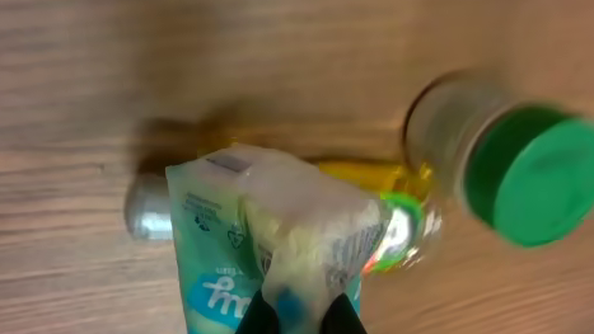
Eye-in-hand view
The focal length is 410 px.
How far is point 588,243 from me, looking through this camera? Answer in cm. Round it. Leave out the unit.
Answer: 35
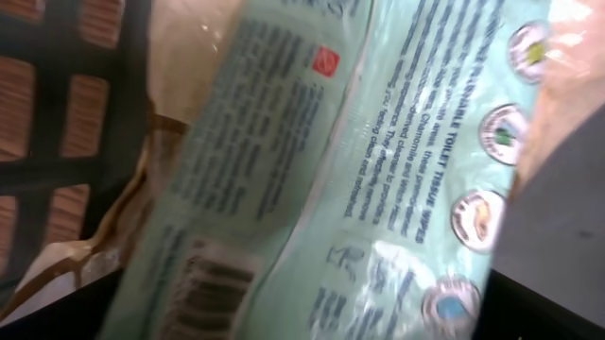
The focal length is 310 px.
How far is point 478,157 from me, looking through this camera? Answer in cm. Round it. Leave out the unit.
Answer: 6
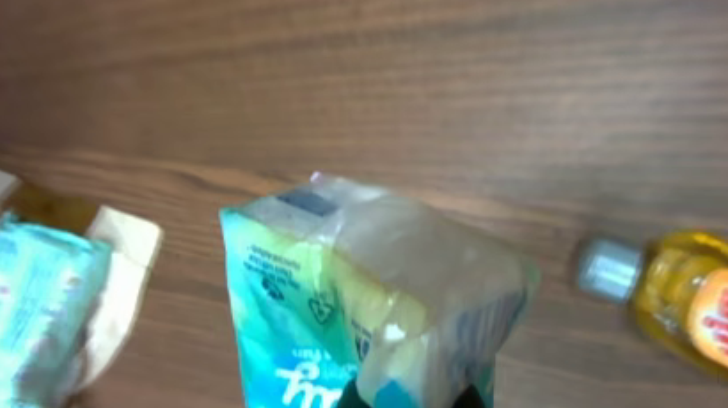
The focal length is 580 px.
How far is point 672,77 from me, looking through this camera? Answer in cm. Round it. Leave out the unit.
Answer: 28
